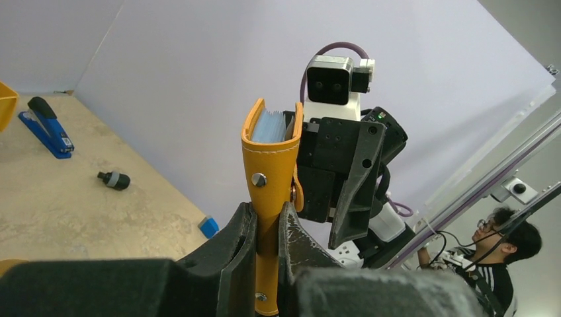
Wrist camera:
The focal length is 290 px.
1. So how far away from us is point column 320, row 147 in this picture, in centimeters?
27.3
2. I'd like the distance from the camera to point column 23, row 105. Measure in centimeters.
68.9
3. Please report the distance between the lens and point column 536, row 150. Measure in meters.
0.662
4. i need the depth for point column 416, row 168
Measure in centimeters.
80.6
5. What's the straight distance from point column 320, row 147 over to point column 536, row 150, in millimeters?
681
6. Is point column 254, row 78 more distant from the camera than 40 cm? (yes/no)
yes
